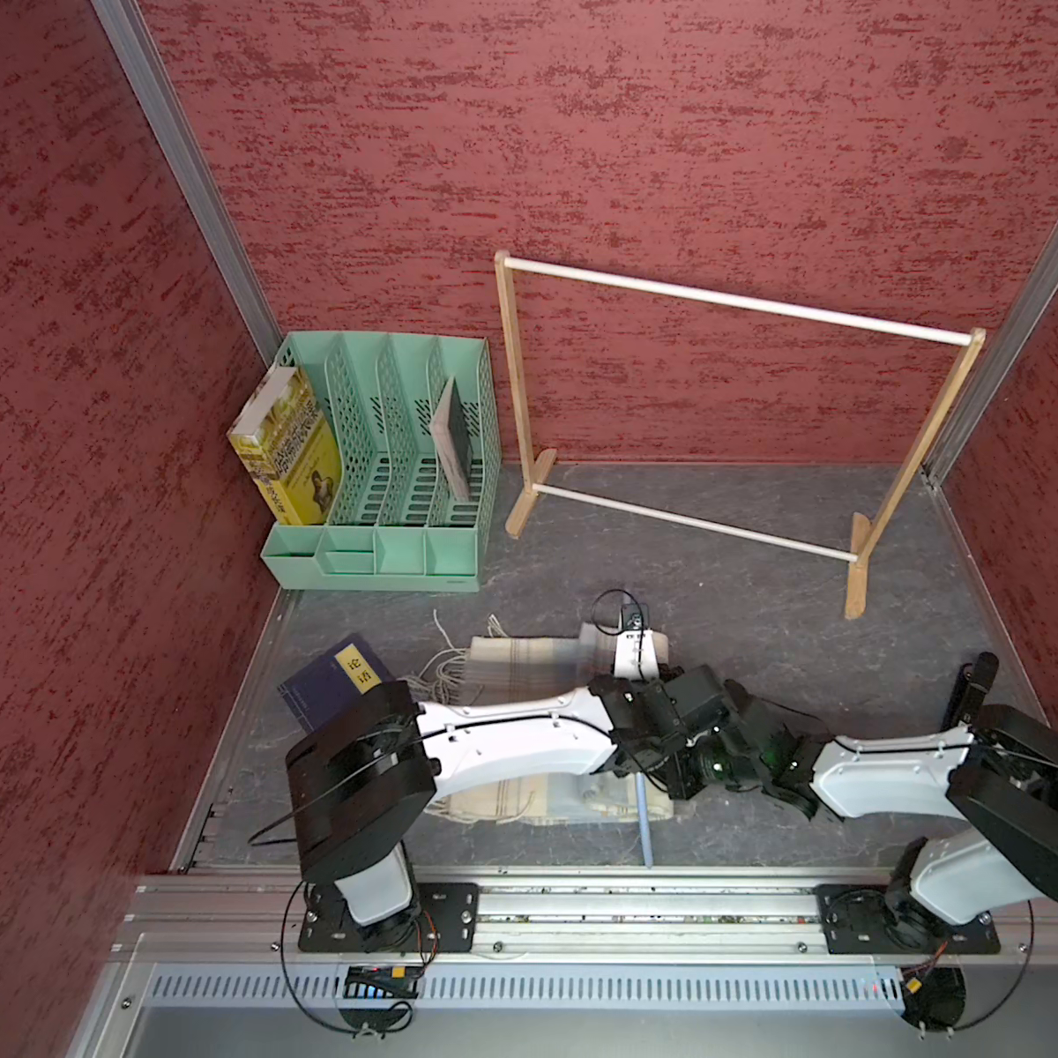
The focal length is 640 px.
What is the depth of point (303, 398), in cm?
100.5
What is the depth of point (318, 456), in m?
1.06
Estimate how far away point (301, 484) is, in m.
1.02
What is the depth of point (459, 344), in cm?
105.0
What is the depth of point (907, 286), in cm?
98.3
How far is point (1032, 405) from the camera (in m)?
1.01
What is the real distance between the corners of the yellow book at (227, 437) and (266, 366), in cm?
14.6
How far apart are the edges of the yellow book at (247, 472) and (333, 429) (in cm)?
17.0
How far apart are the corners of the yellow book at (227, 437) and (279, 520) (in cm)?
15.8
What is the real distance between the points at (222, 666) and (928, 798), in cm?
93.5
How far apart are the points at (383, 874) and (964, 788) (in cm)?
48.6
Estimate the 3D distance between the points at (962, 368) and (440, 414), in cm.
74.9
